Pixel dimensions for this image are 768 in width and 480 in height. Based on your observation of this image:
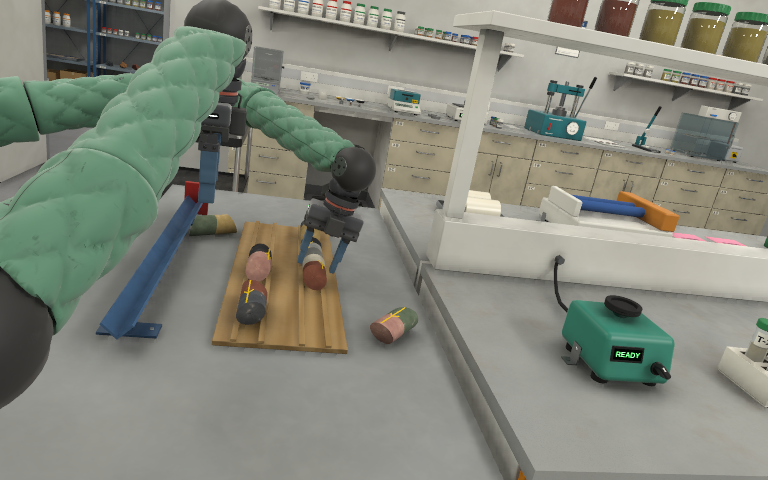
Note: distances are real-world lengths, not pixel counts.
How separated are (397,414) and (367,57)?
4.300 meters

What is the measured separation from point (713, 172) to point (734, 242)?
3.264 metres

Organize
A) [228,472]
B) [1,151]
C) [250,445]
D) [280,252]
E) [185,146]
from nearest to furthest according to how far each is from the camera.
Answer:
[185,146], [228,472], [250,445], [280,252], [1,151]

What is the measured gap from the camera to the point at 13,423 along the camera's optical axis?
0.650m

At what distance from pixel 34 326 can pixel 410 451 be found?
488 mm

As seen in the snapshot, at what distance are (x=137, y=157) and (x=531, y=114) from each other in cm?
461.0

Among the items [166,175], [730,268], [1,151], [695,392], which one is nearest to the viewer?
[166,175]

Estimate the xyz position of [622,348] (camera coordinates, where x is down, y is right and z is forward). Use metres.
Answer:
(0.171, 0.376, 0.863)

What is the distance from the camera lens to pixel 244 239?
1305mm

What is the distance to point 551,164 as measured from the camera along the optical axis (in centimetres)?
452.6

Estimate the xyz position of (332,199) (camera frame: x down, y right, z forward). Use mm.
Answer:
(-79, -100, 1064)

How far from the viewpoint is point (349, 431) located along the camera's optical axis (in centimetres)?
73.7

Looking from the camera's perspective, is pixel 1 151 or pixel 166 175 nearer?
pixel 166 175

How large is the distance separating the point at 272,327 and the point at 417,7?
4252 millimetres

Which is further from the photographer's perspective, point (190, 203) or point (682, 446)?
point (190, 203)

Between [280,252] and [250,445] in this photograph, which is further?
[280,252]

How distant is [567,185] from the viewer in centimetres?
461.4

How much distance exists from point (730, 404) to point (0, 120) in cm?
144.1

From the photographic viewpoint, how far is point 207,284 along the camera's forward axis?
42.28 inches

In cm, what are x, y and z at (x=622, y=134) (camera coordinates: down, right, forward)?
(-100.7, 227.7, 522.3)

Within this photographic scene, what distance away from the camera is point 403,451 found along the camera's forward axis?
718 mm

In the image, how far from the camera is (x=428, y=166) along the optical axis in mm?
4376

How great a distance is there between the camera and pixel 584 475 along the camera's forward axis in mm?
681
